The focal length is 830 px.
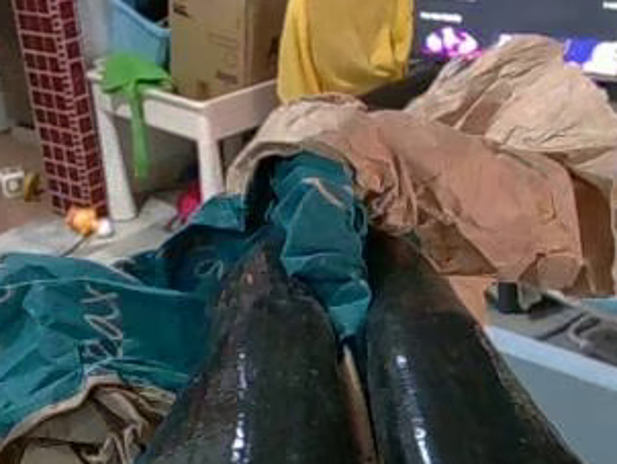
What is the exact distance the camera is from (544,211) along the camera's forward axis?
120 millimetres

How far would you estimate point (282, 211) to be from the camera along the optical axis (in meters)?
0.09

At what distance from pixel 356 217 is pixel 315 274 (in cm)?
1.2

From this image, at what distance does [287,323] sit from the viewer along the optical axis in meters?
0.07

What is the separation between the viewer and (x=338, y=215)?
0.281 feet

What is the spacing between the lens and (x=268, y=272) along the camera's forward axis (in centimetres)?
7.8

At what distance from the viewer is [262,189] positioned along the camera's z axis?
0.336 feet

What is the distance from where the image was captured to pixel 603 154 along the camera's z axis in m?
0.13

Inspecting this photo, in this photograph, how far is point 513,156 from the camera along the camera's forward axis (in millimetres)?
121

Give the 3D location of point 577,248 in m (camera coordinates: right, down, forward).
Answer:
(0.038, 0.002, 0.121)

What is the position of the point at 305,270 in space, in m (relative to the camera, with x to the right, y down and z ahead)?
(-0.001, 0.004, 0.080)

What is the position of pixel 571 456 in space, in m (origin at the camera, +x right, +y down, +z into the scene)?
(0.020, 0.017, 0.067)

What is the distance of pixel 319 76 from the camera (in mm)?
1751
